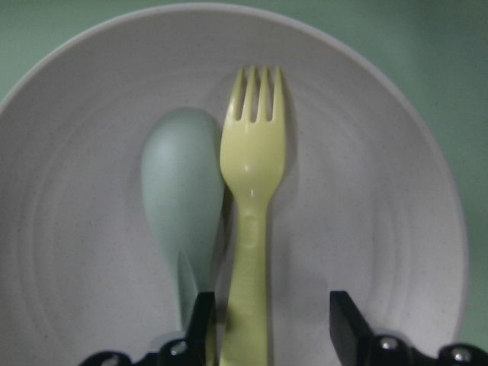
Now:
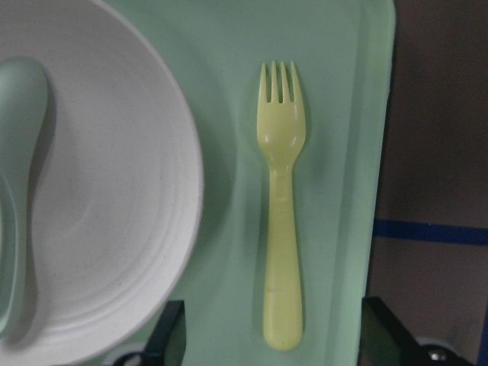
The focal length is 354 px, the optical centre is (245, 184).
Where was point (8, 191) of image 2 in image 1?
[191, 277]
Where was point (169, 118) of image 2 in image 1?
[394, 169]
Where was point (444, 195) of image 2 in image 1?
out of view
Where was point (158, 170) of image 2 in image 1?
[369, 232]
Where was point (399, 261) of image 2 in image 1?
out of view
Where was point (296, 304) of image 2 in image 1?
out of view
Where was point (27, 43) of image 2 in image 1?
[196, 91]
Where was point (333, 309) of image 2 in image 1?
out of view
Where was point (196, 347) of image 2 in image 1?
out of view
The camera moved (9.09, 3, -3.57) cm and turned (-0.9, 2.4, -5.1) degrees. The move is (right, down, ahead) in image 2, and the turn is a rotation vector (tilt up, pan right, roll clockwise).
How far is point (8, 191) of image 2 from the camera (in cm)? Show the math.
Same point in image 1: (191, 277)
Lens distortion: small
Without the rotation = (191, 277) rotated by (0.9, -2.4, 5.1) degrees = (168, 266)
Shift in x = 168 - 8 = 160 px
Pixels from centre = 168 - 245 = -77 px
Depth = (focal length × move right - pixels from centre × move ahead) / shift = (354 × 9.09 - (-77) × (-3.57)) / 160 = (3217.86 - 274.89) / 160 = 2942.97 / 160 = 18.4 cm
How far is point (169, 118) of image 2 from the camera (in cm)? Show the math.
Same point in image 1: (394, 169)
Lens distortion: small
Without the rotation = (394, 169) rotated by (0.9, -2.4, 5.1) degrees = (378, 176)
Shift in x = 378 - 169 = 209 px
Pixels from centre = 378 - 245 = 133 px
Depth = (focal length × move right - pixels from centre × move ahead) / shift = (354 × 9.09 - 133 × (-3.57)) / 209 = (3217.86 - (-474.81)) / 209 = 3692.67 / 209 = 17.7 cm
